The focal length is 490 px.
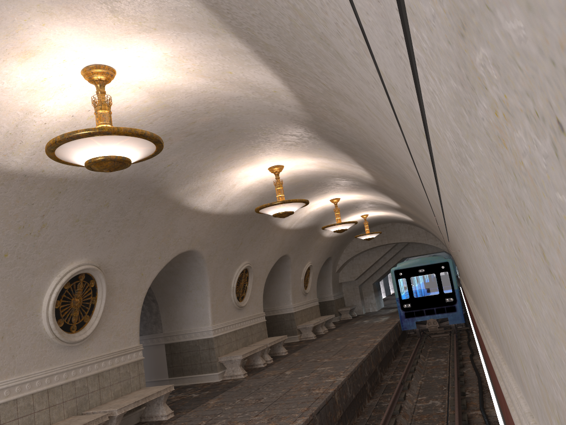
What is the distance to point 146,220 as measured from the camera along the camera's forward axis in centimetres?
807

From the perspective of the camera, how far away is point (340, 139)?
6014 millimetres

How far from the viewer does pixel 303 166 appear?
9288 millimetres

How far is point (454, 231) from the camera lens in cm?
289

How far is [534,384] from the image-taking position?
1.22 meters

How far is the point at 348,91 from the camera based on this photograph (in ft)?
9.17

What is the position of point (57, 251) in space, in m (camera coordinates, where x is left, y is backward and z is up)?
(3.05, -6.64, -0.53)

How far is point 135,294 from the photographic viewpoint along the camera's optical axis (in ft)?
28.1

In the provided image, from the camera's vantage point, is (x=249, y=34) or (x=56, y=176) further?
(x=56, y=176)

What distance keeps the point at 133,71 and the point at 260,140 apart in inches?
113

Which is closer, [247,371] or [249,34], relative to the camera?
[249,34]

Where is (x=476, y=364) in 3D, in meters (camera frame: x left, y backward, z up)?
(-5.25, -13.28, -4.12)

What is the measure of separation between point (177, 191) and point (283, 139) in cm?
214

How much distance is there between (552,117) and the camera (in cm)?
28

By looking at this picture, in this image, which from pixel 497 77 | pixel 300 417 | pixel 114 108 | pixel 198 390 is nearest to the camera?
pixel 497 77

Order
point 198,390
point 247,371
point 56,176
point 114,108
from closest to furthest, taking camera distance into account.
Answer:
point 114,108, point 56,176, point 198,390, point 247,371

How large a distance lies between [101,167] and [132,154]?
0.29 metres

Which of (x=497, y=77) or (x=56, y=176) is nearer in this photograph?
(x=497, y=77)

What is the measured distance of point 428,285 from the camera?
1721cm

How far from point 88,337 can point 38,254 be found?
1.69 metres

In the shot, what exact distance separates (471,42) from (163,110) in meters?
5.60

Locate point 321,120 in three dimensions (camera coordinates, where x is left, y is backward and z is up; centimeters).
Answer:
(-41, -527, 99)

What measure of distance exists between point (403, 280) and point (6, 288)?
1390 centimetres
